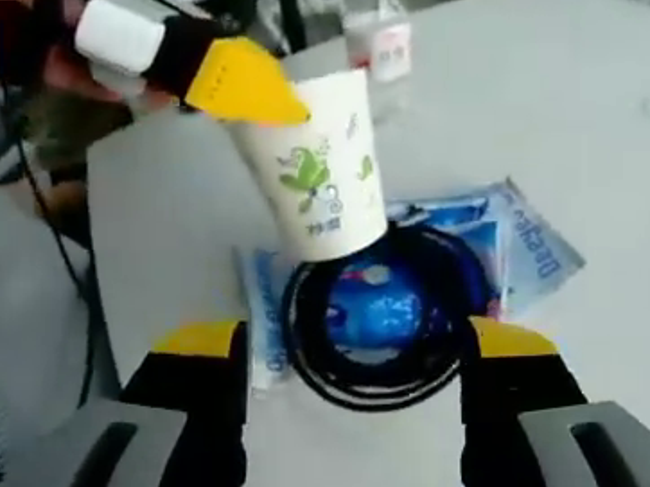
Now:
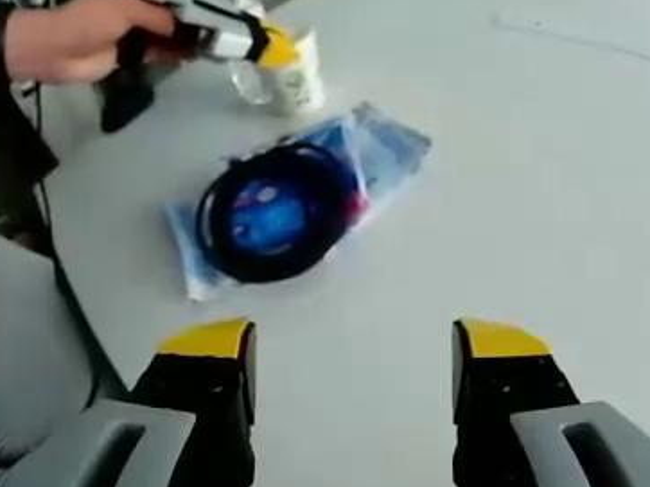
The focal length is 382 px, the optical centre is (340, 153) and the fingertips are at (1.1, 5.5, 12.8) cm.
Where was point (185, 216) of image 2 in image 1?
[264, 272]
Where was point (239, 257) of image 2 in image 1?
[328, 356]
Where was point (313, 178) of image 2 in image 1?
[439, 274]
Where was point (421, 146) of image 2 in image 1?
[570, 264]
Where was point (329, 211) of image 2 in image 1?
[454, 321]
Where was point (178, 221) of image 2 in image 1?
[254, 276]
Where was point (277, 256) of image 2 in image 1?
[378, 366]
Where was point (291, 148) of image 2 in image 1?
[418, 229]
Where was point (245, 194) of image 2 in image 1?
[347, 270]
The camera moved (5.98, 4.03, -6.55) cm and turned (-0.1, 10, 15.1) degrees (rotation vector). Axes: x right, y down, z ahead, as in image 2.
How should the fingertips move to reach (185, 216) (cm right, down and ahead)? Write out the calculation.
Same point in image 1: (264, 272)
Lens distortion: small
Without the rotation = (264, 272) rotated by (0.1, -10, -15.1) degrees = (228, 302)
Disparity in y = 302 − 216 = 86 px
Pixels from centre = 302 − 153 = 149 px
Depth = (focal length × move down − pixels from centre × move ahead) / disparity = (382 × 4.03 − 149 × (-6.55)) / 86 = (1539.46 − (-975.95)) / 86 = 2515.41 / 86 = 29.2 cm
Right of the camera ≈ -12.8 cm
Down from the camera ≈ 5.2 cm
From the fingertips = (right, down, depth) − fingertips = (-12.8, 5.2, 29.2) − (1.1, 5.5, 12.8) = (-13.9, -0.3, 16.4) cm
Between the fingers? no
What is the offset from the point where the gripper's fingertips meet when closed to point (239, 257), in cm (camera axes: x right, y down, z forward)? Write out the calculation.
Same point in image 1: (328, 356)
Lens distortion: too large to triangulate
Depth ≈ 25.1 cm
Right of the camera ≈ -7.0 cm
Down from the camera ≈ 7.3 cm
From the fingertips = (right, down, depth) − fingertips = (-7.0, 7.3, 25.1) − (1.1, 5.5, 12.8) = (-8.1, 1.8, 12.3) cm
Between the fingers? no
